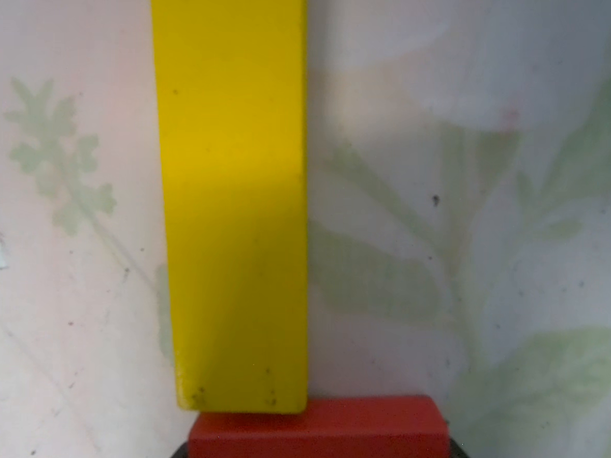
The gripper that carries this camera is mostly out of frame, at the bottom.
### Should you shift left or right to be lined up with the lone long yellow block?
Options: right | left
left

